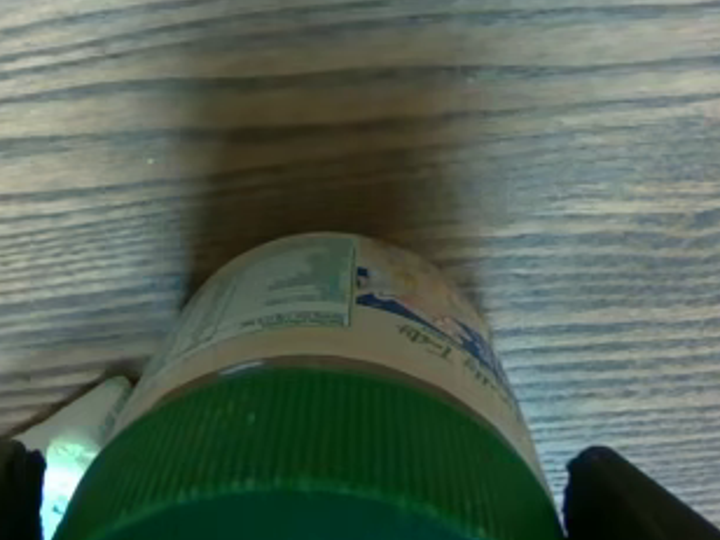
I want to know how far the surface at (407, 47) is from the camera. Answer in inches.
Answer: about 5.5 in
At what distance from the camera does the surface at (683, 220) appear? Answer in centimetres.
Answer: about 15.1 cm
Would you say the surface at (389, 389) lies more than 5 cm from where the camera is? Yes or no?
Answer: yes
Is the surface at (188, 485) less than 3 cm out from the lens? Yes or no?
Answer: no
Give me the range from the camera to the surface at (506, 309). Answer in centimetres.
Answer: about 15.7 cm
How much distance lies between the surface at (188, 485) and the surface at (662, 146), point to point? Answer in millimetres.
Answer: about 113 mm
